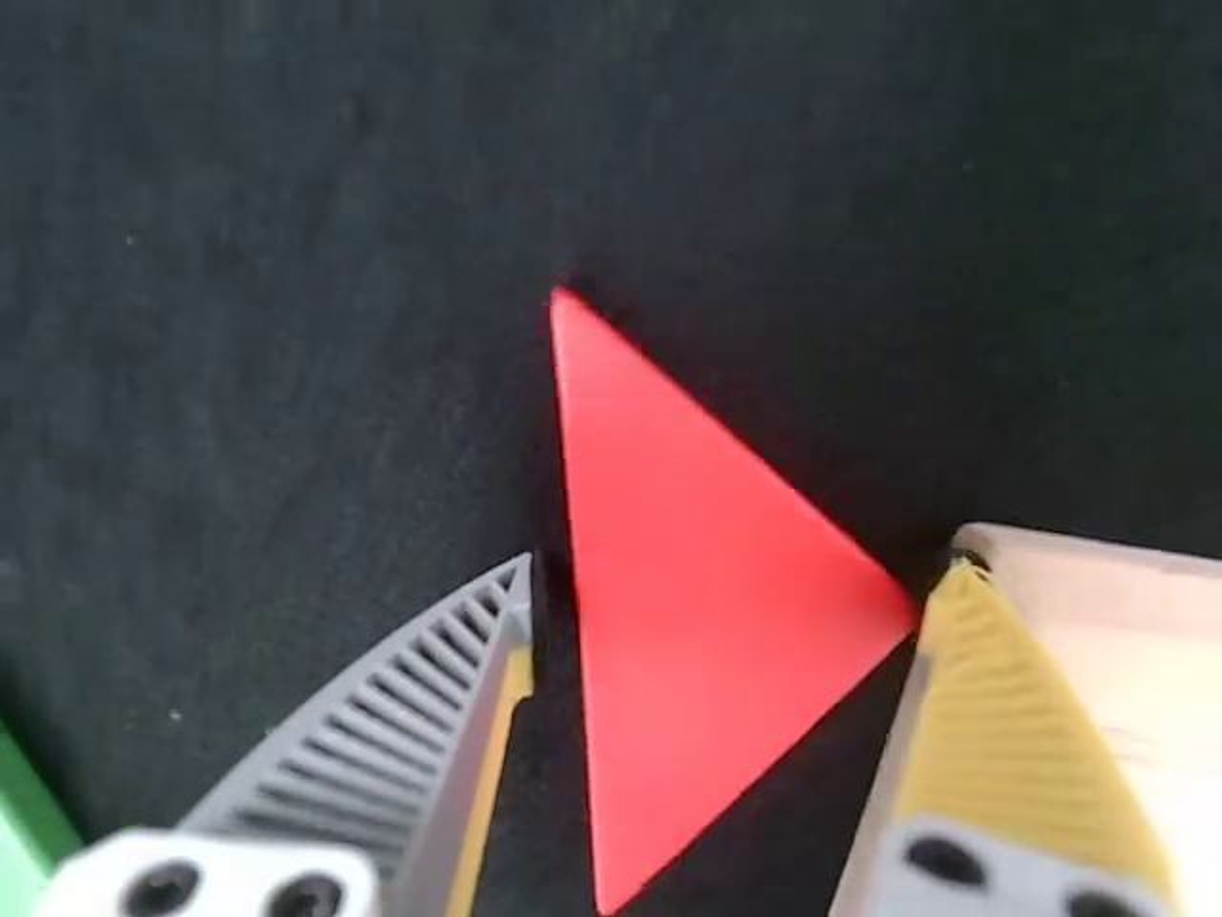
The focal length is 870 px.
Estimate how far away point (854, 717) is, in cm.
13.5
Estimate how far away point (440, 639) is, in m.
0.104
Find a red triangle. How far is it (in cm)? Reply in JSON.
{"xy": [732, 612], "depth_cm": 12.0}
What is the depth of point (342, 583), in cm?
11.8
